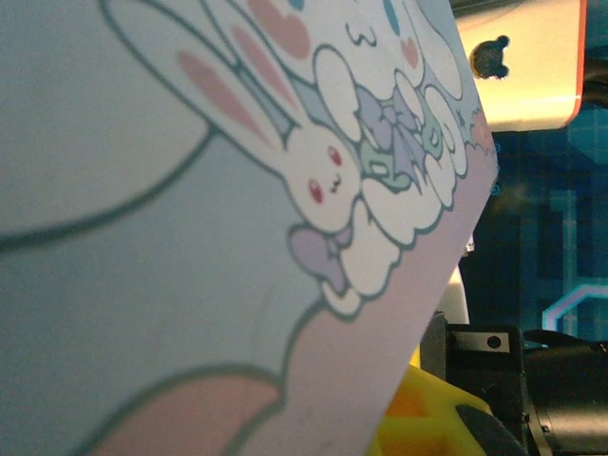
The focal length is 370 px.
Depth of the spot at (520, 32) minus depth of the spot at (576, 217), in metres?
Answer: Looks like -0.174 metres.
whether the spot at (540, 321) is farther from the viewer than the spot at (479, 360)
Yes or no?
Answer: Yes.
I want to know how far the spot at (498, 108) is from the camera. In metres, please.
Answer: It's roughly 0.412 metres from the lens.
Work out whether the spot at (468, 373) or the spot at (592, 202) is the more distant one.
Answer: It's the spot at (592, 202).
